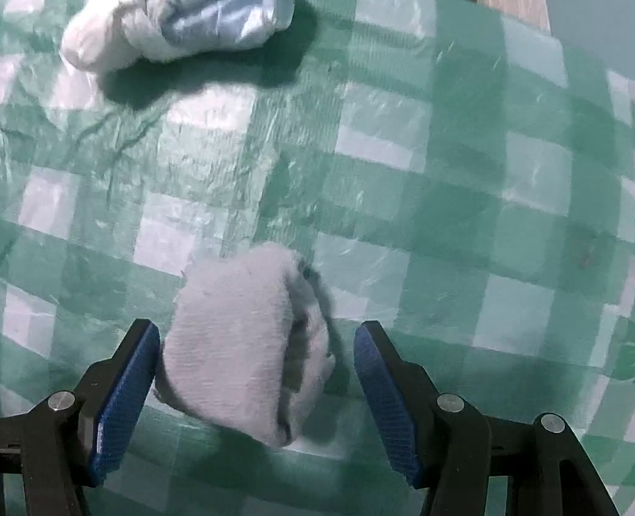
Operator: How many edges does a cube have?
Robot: Twelve edges
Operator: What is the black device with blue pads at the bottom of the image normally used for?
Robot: Gripping and picking up objects
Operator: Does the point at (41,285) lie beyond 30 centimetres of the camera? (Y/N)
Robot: N
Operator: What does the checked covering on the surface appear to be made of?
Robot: Thin, shiny plastic
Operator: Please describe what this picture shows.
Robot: A black gripper with blue pads is positioned around a folded grey piece of fabric on a green and white checked covering, with another bundle of white and pale blue fabric near the top edge.
